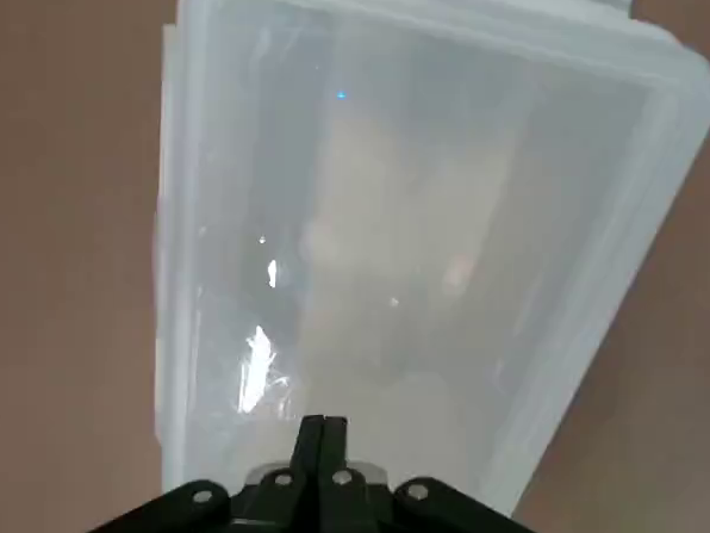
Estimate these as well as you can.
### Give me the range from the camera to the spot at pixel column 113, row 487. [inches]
around 14.5 inches

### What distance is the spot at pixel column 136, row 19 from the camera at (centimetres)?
around 23.3 centimetres

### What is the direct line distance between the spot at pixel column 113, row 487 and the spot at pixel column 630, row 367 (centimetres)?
around 40.2 centimetres

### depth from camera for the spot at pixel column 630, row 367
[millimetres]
around 306 millimetres

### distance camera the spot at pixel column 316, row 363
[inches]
around 11.7 inches

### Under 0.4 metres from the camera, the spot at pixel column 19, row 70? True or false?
true

